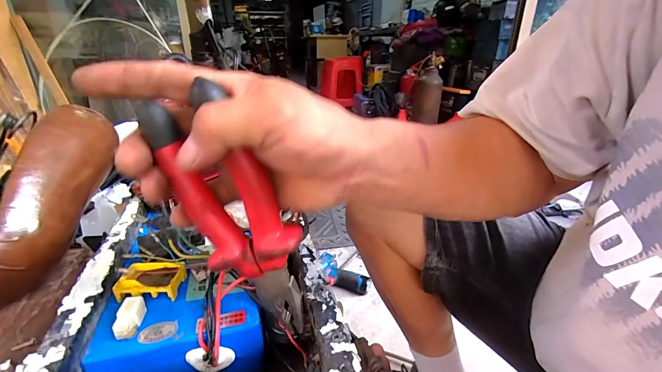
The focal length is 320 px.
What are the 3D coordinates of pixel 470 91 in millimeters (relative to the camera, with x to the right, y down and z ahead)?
(830, -562, 1882)

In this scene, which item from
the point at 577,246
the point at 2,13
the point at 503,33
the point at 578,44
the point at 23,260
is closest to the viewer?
the point at 578,44

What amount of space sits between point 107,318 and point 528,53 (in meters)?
0.448

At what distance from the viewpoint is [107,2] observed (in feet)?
4.927

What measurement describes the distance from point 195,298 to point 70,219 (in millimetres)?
231

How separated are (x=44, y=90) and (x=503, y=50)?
2099 millimetres

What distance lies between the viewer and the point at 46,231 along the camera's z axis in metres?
0.357

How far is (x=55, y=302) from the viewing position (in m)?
0.384

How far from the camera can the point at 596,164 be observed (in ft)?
0.849

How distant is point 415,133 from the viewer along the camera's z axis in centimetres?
24.0

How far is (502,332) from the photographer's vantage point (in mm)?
420

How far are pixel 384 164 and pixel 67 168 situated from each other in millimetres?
405

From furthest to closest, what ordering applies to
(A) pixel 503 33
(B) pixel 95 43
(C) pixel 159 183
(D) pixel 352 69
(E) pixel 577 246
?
(D) pixel 352 69
(A) pixel 503 33
(B) pixel 95 43
(E) pixel 577 246
(C) pixel 159 183

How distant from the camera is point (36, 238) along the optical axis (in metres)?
0.348

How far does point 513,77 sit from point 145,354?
40.5 centimetres

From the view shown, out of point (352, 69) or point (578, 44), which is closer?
point (578, 44)

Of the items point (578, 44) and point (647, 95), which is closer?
point (647, 95)

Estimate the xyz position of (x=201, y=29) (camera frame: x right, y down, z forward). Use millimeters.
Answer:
(-215, -260, 525)

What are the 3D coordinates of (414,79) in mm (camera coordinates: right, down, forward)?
(518, -662, 1960)

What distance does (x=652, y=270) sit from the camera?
195 mm

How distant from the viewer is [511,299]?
41.0 centimetres

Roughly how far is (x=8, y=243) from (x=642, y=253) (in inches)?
21.49

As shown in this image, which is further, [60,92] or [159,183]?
[60,92]
